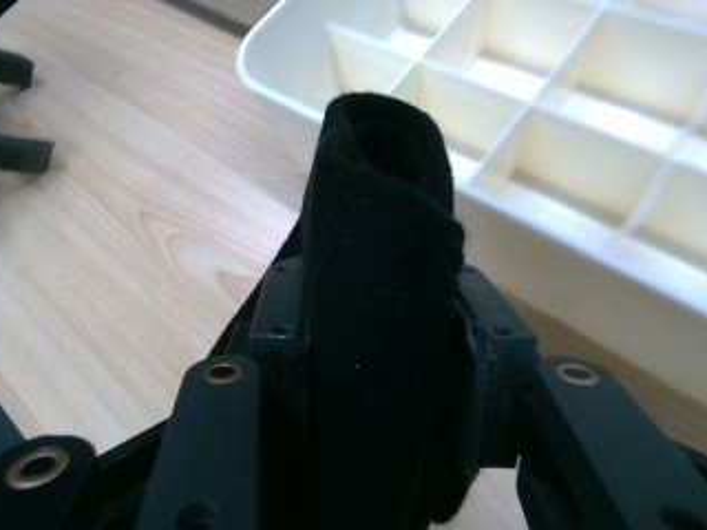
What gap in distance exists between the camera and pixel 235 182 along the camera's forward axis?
10.96 inches

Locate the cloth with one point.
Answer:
(381, 199)

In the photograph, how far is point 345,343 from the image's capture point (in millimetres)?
70

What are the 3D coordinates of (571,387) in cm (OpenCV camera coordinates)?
(3.0, 1.7, 6.8)

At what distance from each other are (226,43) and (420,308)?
32.1 cm

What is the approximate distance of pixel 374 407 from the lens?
0.239ft

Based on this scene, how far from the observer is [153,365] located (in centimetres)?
24.0

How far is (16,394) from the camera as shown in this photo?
0.810 ft

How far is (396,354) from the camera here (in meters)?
0.07

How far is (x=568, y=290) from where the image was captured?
177 millimetres

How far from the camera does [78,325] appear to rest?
0.846ft

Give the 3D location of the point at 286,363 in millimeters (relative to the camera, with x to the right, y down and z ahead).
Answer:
(-10, 15, 72)

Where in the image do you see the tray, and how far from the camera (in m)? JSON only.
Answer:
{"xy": [571, 259], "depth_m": 0.154}

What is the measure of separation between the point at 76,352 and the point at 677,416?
0.926 feet

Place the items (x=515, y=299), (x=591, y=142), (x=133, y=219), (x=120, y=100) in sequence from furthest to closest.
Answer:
1. (x=120, y=100)
2. (x=133, y=219)
3. (x=515, y=299)
4. (x=591, y=142)

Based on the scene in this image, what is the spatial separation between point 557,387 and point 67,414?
0.823ft

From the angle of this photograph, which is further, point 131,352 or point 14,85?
point 14,85

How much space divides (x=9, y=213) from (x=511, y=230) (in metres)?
0.31

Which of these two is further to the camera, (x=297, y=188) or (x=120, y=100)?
(x=120, y=100)
